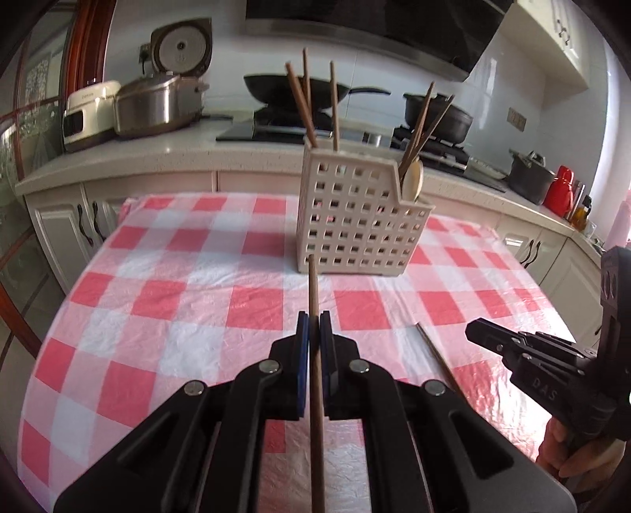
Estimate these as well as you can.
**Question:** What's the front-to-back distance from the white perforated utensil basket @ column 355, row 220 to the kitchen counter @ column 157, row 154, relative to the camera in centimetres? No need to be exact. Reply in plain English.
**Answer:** Roughly 11 centimeters farther from the camera.

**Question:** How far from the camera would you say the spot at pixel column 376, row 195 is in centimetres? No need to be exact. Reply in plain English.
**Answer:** Its depth is about 23 centimeters.

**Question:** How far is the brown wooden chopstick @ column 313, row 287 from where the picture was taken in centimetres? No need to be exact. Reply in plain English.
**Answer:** It's 15 centimeters away.

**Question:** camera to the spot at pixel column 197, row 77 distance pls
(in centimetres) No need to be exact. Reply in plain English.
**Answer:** Looks like 63 centimeters.

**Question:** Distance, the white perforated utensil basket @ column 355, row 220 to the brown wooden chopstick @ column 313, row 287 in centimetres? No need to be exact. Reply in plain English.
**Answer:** About 12 centimeters.

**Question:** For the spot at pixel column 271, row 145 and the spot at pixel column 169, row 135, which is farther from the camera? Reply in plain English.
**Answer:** The spot at pixel column 169, row 135, by depth.

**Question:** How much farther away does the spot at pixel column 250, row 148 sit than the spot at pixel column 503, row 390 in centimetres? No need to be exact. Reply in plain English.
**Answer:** Roughly 22 centimeters.

